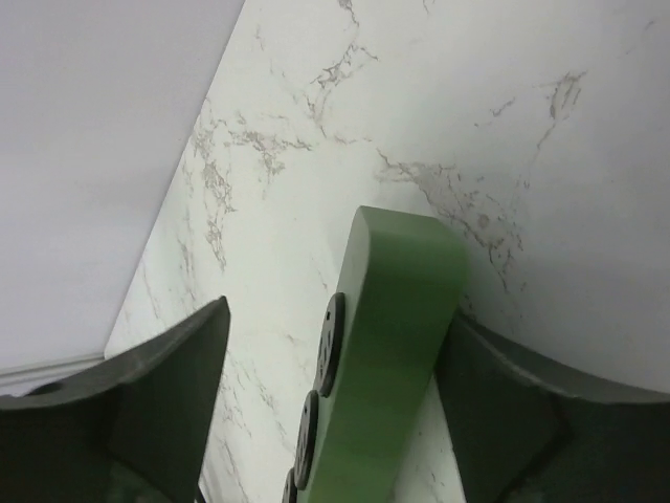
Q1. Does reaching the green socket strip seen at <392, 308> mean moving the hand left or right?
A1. right

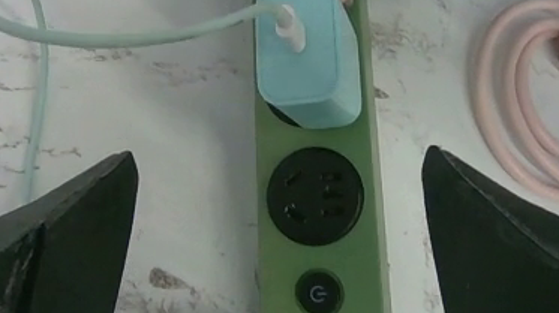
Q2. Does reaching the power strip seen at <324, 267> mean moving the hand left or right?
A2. right

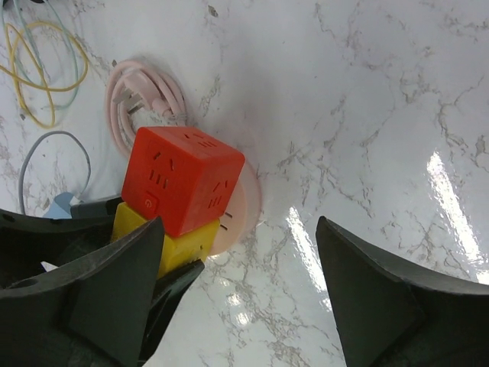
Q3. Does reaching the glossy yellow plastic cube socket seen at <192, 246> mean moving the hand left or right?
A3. left

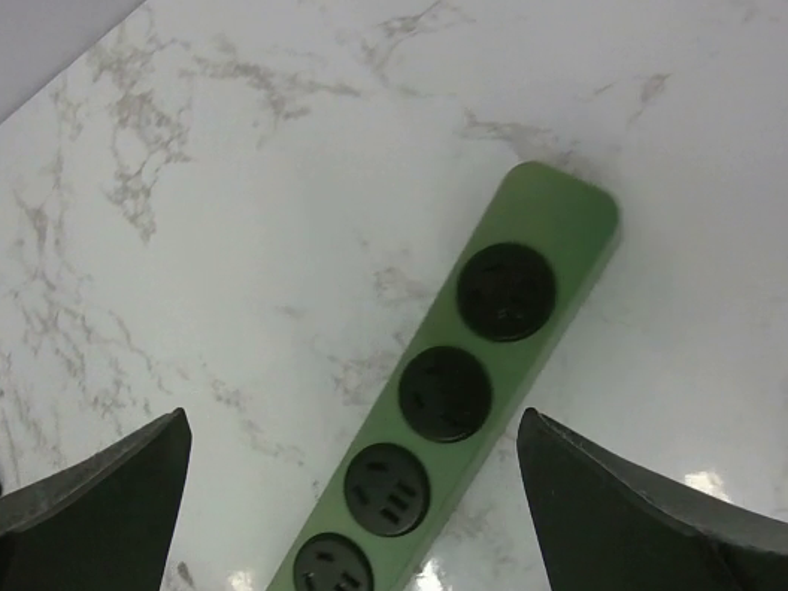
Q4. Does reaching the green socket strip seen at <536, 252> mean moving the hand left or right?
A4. right

